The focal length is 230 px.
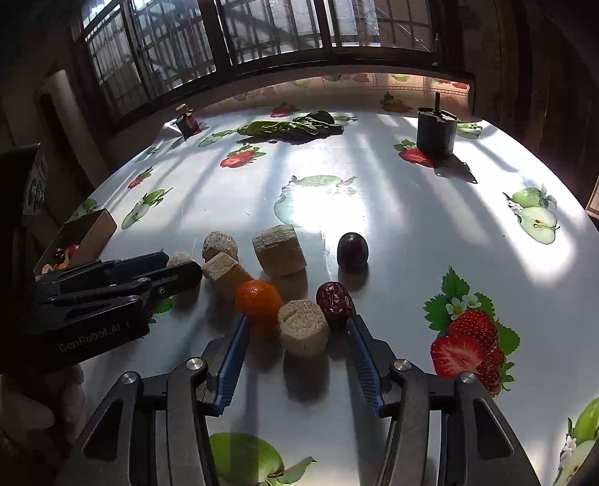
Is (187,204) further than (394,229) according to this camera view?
Yes

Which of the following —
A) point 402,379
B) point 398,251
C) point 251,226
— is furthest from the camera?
point 251,226

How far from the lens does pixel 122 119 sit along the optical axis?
4.419 feet

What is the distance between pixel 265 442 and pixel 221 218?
203mm

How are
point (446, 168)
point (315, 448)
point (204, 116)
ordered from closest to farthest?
point (315, 448) < point (446, 168) < point (204, 116)

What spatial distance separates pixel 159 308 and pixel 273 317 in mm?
110

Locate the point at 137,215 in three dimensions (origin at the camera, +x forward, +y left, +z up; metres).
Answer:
(0.288, 0.242, 0.045)

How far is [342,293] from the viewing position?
13.2cm

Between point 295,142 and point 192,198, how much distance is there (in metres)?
0.18

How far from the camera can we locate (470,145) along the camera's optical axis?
0.934 feet

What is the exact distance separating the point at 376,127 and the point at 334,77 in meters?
0.23

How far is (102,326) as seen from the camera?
0.07 m

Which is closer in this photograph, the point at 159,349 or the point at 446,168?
the point at 159,349

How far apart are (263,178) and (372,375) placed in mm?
249

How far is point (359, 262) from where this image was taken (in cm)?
15.2

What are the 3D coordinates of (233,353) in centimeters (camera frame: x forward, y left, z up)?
(8.1, 2.6, -4.3)

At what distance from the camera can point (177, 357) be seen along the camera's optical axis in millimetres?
132

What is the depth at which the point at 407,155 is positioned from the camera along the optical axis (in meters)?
0.27

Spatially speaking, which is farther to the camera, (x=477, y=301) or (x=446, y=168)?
(x=446, y=168)

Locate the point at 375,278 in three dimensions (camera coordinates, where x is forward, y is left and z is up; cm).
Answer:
(15.4, -5.3, -2.4)

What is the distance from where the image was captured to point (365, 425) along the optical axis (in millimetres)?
89

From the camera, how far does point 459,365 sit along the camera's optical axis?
98 millimetres

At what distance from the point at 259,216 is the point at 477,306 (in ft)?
0.66
